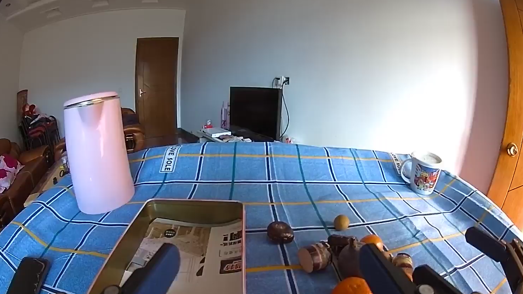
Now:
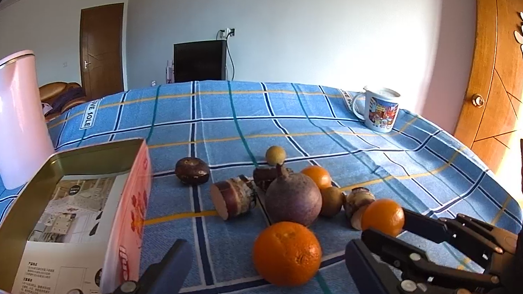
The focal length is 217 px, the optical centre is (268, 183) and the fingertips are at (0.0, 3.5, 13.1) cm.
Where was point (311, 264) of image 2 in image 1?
out of view
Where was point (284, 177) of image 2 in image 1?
[354, 246]
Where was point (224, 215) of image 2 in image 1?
[308, 269]
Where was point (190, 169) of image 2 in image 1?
[281, 232]
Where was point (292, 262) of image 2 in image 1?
out of view
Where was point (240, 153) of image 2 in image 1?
[313, 218]
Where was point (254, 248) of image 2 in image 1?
out of view
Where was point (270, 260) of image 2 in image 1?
out of view
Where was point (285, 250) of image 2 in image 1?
out of view
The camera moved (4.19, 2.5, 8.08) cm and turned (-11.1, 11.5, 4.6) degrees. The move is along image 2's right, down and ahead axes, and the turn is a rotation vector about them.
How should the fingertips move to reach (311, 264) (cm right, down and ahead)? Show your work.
Match in image 1: out of view, so can't triangulate
Depth ≈ 12.8 cm
Right of the camera ≈ 2.7 cm
Down from the camera ≈ 5.1 cm
From the fingertips = (right, down, depth) - fingertips = (2.7, 5.1, 12.8) - (0.0, 3.5, 13.1) = (2.7, 1.6, -0.3) cm
Is that point where the fingertips would close? maybe
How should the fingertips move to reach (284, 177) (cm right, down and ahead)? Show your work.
Match in image 1: (354, 246)
Lens distortion: too large to triangulate
Depth ≈ 17.3 cm
Right of the camera = (x - centre x) * depth / focal length = (284 - 268) * 17.3 / 217 = 1.3 cm
Down from the camera = (y - centre y) * depth / focal length = (177 - 183) * 17.3 / 217 = -0.5 cm
From the fingertips = (right, down, depth) - fingertips = (1.3, -0.5, 17.3) - (0.0, 3.5, 13.1) = (1.3, -4.0, 4.2) cm
Is that point where the fingertips would close? no
